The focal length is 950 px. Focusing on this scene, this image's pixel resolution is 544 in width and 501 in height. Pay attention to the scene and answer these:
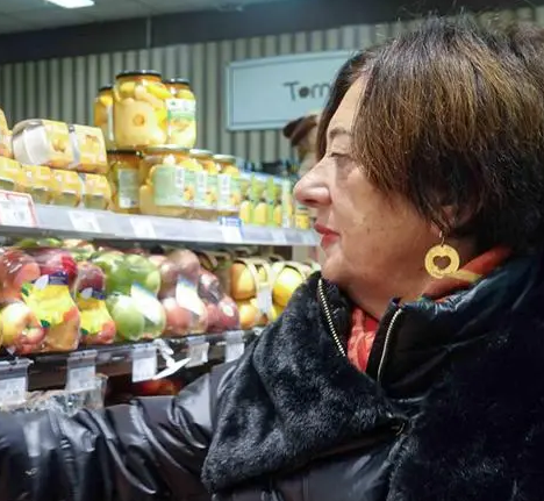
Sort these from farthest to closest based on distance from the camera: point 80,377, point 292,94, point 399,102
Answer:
point 292,94 > point 80,377 > point 399,102

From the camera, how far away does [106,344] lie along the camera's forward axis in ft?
7.21

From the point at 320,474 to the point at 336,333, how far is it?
18cm

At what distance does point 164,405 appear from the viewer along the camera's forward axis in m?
1.32

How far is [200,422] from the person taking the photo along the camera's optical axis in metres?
1.29

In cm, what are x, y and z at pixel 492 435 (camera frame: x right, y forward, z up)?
(23, 100, -19)

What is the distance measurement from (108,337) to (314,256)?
1.54m

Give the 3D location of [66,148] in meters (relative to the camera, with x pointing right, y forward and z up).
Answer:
(-0.49, 2.27, 0.24)

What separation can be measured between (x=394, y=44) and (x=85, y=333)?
119 centimetres

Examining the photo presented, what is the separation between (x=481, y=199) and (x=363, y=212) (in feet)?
0.45

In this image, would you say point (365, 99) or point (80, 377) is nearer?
point (365, 99)

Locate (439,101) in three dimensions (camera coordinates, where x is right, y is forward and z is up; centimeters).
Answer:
(18, 107, 16)

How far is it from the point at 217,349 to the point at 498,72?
172cm

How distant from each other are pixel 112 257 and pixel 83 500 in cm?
117

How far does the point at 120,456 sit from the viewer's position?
1282 mm

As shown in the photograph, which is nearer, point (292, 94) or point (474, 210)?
point (474, 210)

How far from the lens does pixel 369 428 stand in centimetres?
106

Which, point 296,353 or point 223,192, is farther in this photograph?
point 223,192

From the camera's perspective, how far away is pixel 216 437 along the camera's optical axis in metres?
1.19

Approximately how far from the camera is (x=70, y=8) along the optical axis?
8407 millimetres

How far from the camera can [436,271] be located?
3.60ft

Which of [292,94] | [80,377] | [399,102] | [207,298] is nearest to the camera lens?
[399,102]

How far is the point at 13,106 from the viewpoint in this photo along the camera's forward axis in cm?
948
